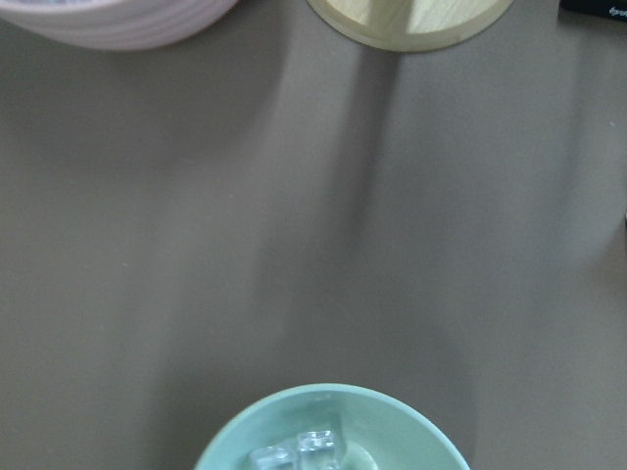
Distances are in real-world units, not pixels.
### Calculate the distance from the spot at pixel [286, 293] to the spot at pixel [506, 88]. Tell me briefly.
My estimate is 179 millimeters.

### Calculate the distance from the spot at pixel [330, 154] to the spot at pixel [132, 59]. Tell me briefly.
My estimate is 140 millimeters.

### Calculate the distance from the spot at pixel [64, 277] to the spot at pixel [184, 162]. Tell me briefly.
My estimate is 100 millimeters.

